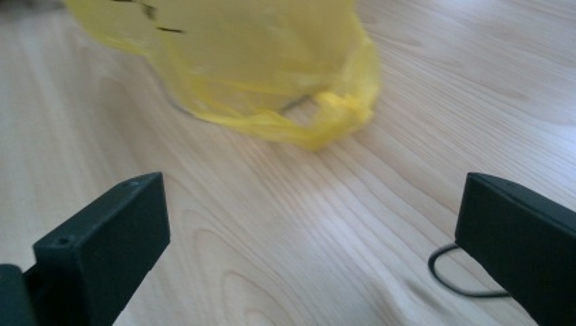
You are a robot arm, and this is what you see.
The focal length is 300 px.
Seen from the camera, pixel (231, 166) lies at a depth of 19 centimetres.
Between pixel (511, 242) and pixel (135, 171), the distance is 19 centimetres.
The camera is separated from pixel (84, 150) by 20 centimetres.
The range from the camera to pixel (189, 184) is 18 centimetres.
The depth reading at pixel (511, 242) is 7 centimetres.
